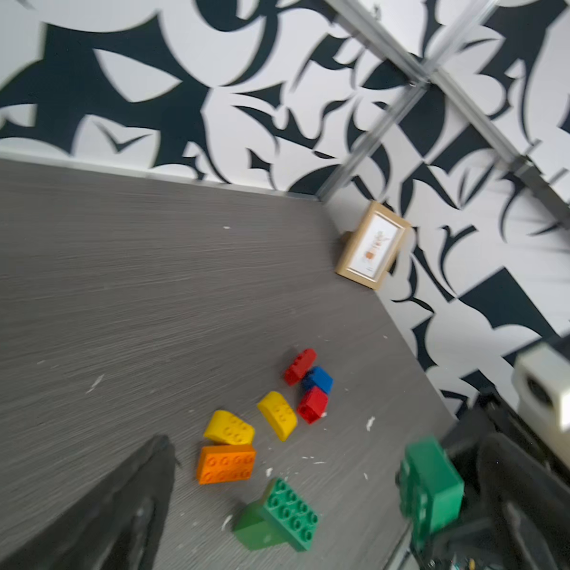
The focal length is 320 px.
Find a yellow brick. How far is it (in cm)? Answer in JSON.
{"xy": [276, 410], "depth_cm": 46.9}
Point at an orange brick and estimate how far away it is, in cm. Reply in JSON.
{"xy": [225, 461], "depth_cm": 38.0}
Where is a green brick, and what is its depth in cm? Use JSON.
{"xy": [431, 485], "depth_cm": 17.4}
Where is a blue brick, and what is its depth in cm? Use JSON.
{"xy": [317, 376], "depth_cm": 54.0}
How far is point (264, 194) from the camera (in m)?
0.832
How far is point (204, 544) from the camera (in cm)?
34.8
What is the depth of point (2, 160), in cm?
44.8
